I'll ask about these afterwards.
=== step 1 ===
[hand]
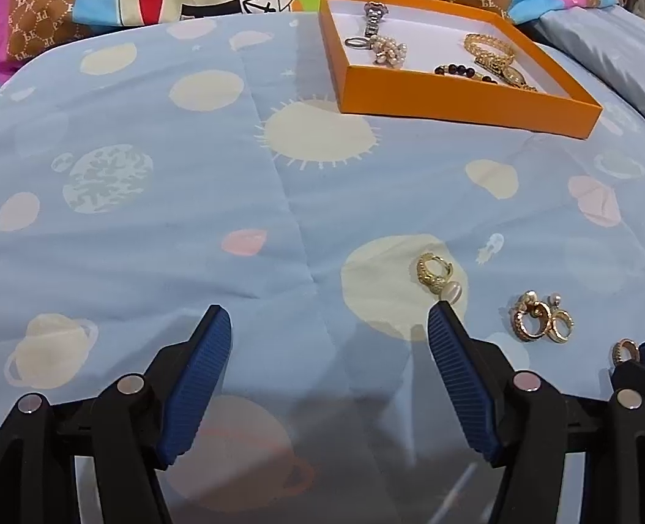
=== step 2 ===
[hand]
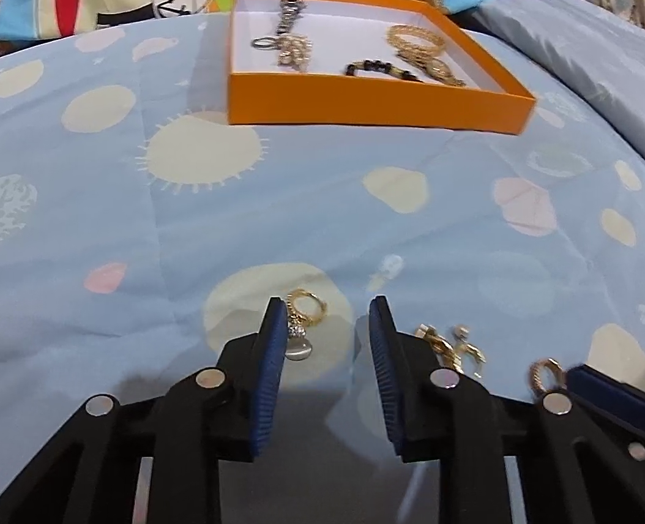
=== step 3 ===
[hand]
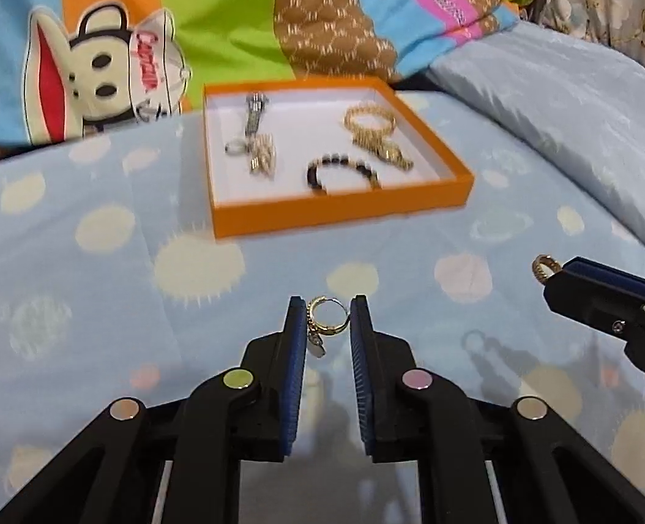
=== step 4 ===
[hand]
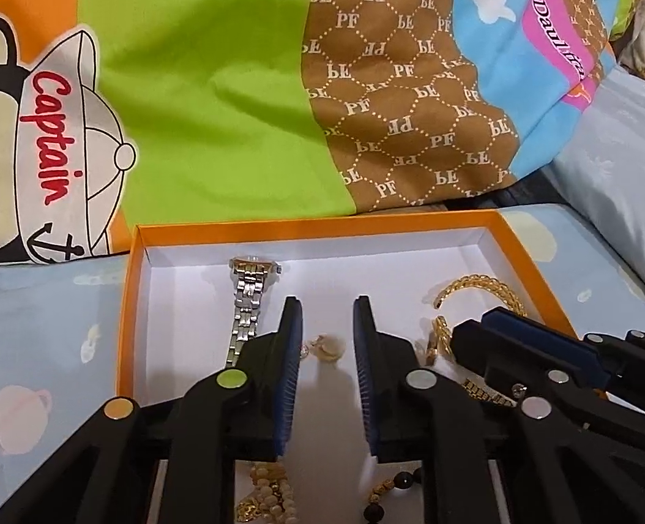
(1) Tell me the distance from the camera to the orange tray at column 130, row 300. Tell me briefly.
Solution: I'd estimate 146 millimeters.
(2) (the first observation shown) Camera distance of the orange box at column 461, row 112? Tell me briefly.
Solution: I'd estimate 214 millimeters.
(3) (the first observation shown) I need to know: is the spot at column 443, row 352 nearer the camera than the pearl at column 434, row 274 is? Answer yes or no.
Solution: yes
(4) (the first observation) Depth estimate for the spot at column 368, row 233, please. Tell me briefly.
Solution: The spot at column 368, row 233 sits about 163 millimeters away.
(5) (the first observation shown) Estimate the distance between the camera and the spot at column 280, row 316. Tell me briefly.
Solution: It's roughly 138 millimeters from the lens.
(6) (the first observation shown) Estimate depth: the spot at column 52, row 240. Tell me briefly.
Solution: 143 millimeters from the camera.
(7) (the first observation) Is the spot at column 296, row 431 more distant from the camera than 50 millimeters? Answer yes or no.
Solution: yes
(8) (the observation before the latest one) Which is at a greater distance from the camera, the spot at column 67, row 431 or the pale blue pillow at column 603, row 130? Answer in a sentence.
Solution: The pale blue pillow at column 603, row 130 is the farther one.
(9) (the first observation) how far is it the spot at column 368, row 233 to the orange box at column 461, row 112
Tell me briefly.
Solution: Looks like 117 millimeters.
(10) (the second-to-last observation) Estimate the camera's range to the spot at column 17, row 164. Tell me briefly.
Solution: Depth: 282 millimeters.
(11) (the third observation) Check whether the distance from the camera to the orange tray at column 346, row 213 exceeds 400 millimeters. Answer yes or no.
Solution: no
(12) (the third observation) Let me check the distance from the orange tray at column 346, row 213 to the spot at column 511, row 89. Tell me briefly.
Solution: About 342 millimeters apart.
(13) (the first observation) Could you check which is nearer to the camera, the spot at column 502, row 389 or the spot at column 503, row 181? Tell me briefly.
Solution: Going with the spot at column 502, row 389.
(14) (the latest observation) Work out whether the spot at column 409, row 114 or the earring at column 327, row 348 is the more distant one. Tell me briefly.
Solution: I'd go with the spot at column 409, row 114.
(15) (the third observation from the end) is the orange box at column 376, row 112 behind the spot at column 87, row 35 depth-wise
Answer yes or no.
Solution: no
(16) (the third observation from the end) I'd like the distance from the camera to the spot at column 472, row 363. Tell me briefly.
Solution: I'd estimate 135 millimeters.
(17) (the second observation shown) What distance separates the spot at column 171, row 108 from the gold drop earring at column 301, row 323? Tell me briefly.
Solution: Close to 149 millimeters.
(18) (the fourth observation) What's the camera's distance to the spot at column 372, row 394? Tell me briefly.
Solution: Looks like 82 millimeters.
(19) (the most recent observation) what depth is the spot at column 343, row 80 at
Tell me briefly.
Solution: About 245 millimeters.
